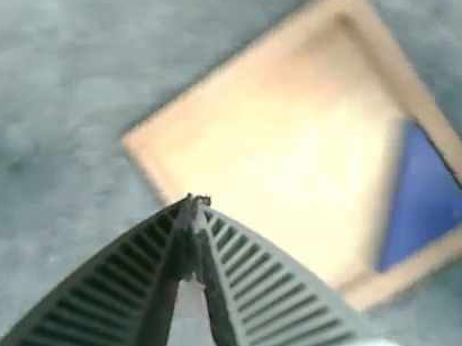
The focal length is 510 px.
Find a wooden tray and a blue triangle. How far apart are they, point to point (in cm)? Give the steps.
Wooden tray: pixel (288, 135), depth ≈ 22.7 cm
Blue triangle: pixel (429, 205), depth ≈ 21.6 cm
Gap across the image ≈ 6.5 cm
Depth gap = 22.7 - 21.6 = 1.1 cm
Total distance = √(gap across the image² + depth gap²) = √(6.5² + 1.1²) = 6.6 cm
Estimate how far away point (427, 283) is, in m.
0.23
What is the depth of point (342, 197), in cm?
22.7
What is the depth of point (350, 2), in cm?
21.3
